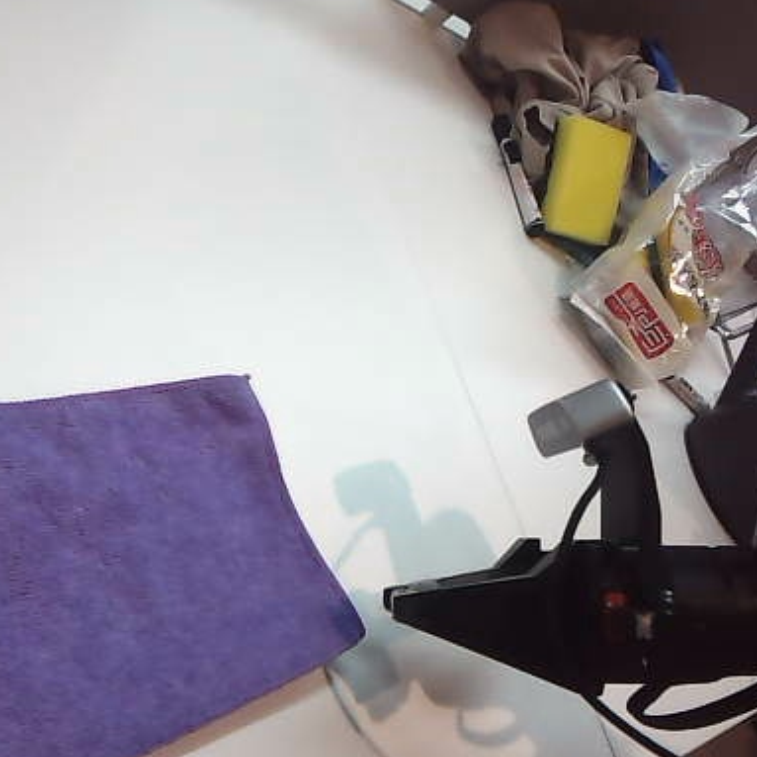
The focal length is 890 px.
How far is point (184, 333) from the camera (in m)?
0.466
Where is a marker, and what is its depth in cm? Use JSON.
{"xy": [532, 220], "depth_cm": 83.2}
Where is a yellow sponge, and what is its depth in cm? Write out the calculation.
Position in the image: (589, 149)
Edges: (574, 238), (597, 121)
Span in pixels = √((597 - 574)² + (238 - 121)²) = 119 px
Physical span ≈ 10.5 cm
Depth = focal length × physical span / span in pixels = 890 × 10.5 / 119 = 78.5 cm
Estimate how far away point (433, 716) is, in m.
0.469
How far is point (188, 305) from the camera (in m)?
0.477
